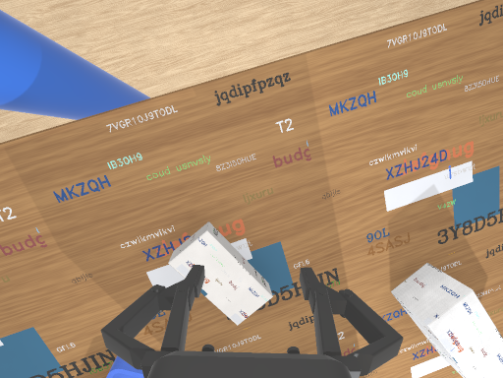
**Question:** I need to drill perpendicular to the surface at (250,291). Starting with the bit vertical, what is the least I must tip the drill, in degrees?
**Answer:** 0°

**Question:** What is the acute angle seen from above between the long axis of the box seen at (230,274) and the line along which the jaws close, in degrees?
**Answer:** 50°

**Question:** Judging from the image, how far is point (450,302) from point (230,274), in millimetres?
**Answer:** 244 mm

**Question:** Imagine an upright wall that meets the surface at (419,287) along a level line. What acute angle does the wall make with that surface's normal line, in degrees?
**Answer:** 90°

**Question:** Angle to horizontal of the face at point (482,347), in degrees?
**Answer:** 0°

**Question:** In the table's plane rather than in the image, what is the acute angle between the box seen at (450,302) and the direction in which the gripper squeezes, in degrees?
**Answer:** 49°

